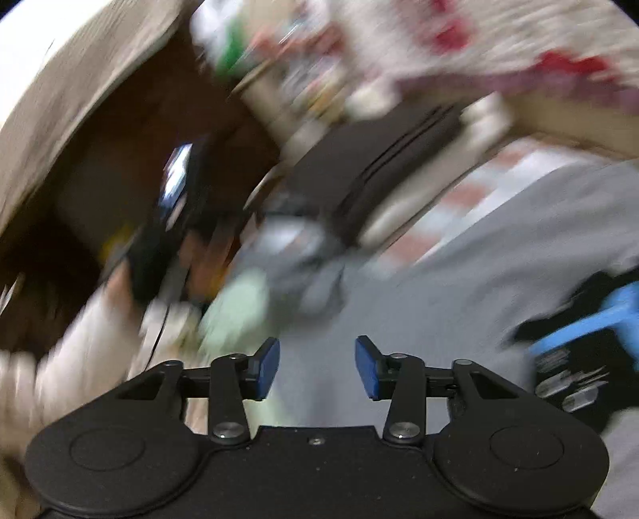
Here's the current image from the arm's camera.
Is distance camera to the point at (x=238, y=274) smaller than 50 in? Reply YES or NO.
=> YES.
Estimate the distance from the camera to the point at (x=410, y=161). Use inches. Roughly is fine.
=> 17 in.
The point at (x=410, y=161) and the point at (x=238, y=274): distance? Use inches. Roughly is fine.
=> 19 in.
